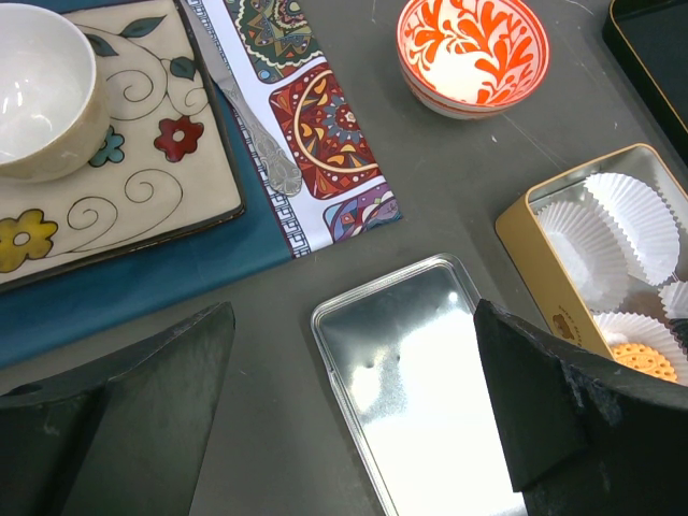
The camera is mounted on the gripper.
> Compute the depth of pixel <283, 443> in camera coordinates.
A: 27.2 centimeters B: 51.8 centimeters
A
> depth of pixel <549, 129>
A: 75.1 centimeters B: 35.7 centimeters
B
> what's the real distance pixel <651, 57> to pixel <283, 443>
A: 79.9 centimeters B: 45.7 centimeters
B
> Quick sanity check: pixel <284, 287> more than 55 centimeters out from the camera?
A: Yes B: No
B
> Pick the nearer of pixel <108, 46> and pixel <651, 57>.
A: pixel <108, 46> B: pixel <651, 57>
A
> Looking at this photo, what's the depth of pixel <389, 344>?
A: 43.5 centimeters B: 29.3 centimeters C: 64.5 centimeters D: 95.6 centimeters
B
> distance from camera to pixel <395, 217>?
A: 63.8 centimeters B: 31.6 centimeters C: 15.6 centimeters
B
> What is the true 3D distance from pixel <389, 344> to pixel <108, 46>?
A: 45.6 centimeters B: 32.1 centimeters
B
